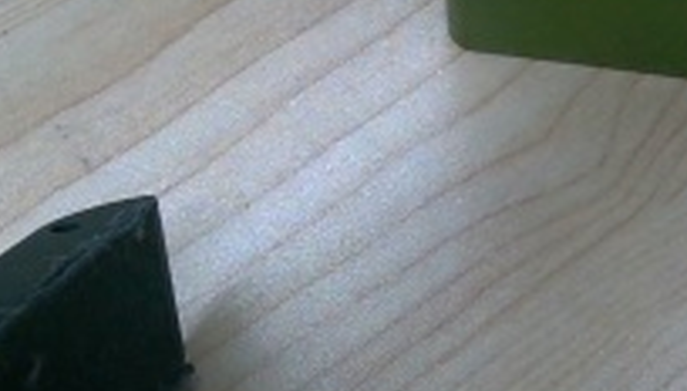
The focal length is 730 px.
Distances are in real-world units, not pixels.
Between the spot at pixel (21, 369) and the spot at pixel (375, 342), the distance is 0.04 meters.
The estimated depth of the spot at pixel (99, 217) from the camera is 0.08 meters.
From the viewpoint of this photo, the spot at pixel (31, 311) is 0.07 meters away.
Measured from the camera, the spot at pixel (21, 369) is 0.07 meters away.
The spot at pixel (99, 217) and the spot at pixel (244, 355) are 0.03 meters apart.
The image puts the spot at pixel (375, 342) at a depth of 0.09 meters.
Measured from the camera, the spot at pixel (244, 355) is 0.10 meters away.
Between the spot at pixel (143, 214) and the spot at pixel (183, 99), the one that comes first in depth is the spot at pixel (143, 214).
